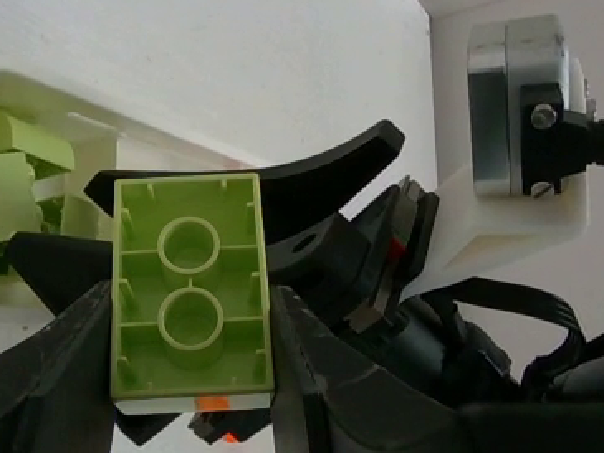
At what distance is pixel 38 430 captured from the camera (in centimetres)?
7.4

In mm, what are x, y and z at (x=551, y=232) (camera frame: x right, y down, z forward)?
(60, 1, 164)

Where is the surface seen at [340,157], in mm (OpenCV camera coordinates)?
(12, -23, 225)

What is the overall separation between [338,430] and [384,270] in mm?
108

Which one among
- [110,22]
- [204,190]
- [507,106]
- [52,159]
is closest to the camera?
[204,190]

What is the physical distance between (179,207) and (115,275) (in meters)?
0.021

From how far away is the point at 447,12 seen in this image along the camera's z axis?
0.964m

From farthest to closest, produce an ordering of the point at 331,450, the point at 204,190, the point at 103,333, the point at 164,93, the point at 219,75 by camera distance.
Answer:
the point at 219,75 > the point at 164,93 > the point at 204,190 > the point at 103,333 > the point at 331,450

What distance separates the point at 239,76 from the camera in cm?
47.9

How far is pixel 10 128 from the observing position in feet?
0.788

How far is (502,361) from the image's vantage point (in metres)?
0.222

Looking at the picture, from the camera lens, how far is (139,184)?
13.8 centimetres

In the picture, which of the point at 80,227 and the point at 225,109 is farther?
the point at 225,109

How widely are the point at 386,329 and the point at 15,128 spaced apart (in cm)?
16.5

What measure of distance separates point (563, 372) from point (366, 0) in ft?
1.989

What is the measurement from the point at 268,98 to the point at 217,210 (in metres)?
0.389

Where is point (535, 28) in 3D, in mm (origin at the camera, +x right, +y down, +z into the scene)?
(58, -50, 170)

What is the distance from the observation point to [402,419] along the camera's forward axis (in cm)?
7.6

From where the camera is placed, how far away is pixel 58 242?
200mm

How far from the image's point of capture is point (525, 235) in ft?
0.544

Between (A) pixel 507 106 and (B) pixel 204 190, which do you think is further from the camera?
(A) pixel 507 106

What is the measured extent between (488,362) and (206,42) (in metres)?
0.315
